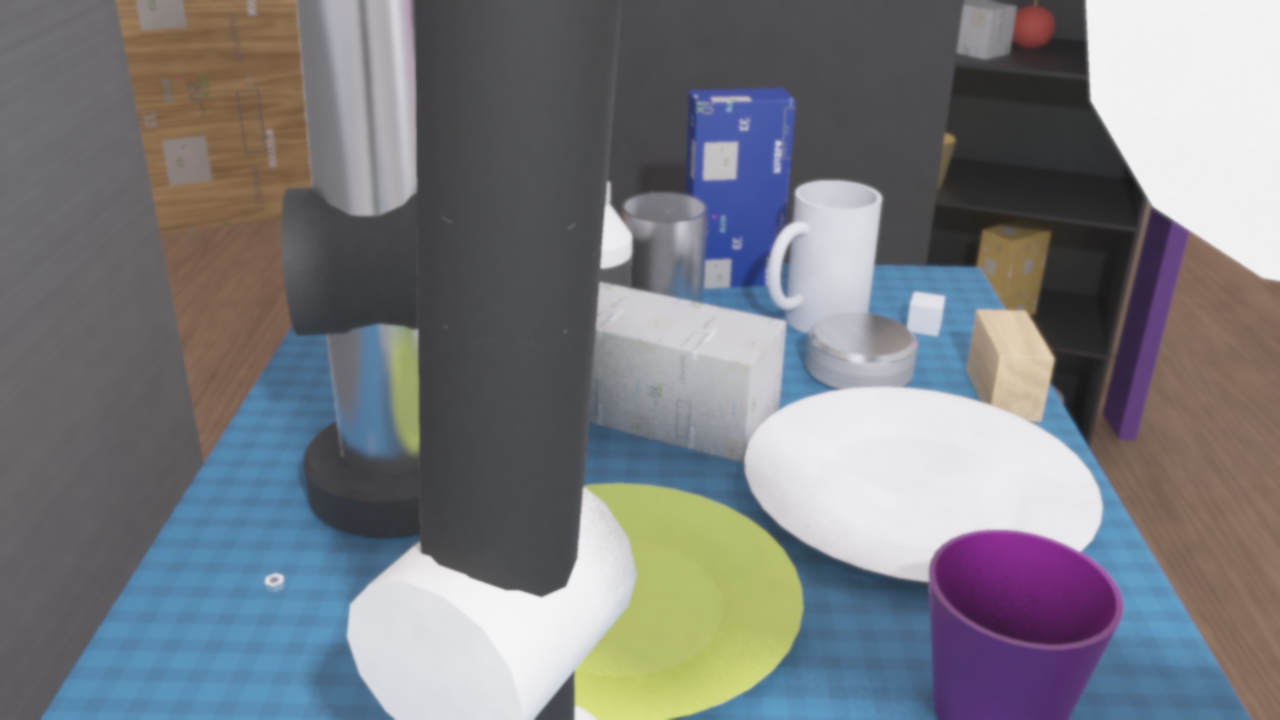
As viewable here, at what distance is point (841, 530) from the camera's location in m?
0.728

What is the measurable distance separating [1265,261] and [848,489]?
0.621m

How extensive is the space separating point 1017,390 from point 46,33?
2.629 feet

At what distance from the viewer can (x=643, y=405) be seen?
827 mm

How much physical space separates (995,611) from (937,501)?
15.6 centimetres

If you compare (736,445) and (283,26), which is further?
(283,26)

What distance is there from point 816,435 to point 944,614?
0.929 feet

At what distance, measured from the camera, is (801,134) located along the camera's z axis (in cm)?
132.2

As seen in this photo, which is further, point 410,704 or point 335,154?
point 335,154

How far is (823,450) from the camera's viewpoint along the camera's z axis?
817mm

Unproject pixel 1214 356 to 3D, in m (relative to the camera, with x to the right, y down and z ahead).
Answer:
(1.236, -0.008, 2.494)

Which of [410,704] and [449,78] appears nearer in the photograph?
[449,78]

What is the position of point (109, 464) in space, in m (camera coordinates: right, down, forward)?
(-0.477, 0.094, 1.041)

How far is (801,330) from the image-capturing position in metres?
0.995

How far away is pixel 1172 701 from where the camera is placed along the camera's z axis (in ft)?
2.017

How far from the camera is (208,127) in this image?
2.936 meters

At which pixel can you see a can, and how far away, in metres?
(860, 352), 0.887 metres

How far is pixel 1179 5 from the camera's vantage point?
159mm
